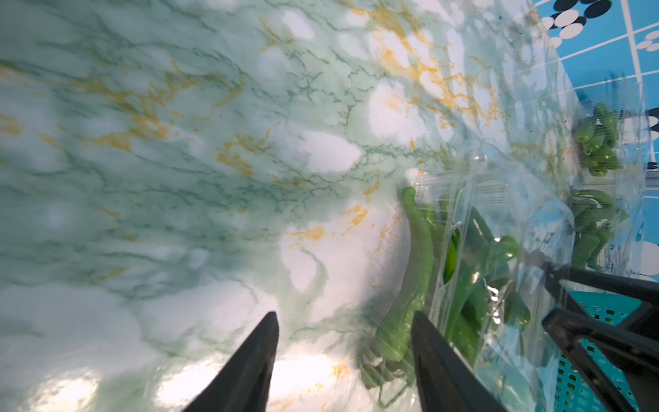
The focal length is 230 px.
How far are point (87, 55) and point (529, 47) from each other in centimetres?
42.7

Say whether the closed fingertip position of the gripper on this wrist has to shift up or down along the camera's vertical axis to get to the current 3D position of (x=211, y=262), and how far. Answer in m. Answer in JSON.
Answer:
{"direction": "up", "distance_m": 0.020}

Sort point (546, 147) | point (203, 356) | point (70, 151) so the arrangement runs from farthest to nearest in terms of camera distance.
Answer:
point (546, 147)
point (203, 356)
point (70, 151)

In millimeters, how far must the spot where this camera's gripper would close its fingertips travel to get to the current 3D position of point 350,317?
66

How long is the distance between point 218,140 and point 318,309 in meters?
0.105

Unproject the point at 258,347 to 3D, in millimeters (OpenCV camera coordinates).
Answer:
(-26, 47, 75)

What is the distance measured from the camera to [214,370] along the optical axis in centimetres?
11.1

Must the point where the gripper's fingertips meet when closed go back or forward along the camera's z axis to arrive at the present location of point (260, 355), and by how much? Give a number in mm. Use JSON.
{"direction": "back", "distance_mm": 19}

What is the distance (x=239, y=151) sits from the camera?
115 millimetres

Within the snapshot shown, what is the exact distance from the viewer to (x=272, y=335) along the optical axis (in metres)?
0.089

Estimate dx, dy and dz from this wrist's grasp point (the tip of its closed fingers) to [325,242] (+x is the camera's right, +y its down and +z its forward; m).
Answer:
(-0.009, -0.022, 0.048)

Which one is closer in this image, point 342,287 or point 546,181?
point 342,287

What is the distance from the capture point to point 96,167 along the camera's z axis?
0.289ft

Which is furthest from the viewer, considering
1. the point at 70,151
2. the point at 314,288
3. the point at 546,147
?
the point at 546,147

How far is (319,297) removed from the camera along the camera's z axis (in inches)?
5.57

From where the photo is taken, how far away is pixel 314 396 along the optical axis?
0.141 m

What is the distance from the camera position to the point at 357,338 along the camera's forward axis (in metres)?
0.159

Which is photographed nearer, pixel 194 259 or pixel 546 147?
pixel 194 259

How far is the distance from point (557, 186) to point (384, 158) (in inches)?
14.94

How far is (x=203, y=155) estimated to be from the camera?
10.7 centimetres

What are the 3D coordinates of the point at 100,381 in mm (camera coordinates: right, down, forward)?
(-93, 68, 90)

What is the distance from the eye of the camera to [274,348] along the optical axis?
0.303 ft

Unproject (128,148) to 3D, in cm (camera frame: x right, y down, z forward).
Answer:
(-8.5, -1.7, 9.3)

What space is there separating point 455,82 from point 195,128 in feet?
0.703

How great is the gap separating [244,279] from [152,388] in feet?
0.170

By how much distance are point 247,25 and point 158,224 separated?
9.8 centimetres

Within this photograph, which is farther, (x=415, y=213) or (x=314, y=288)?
(x=415, y=213)
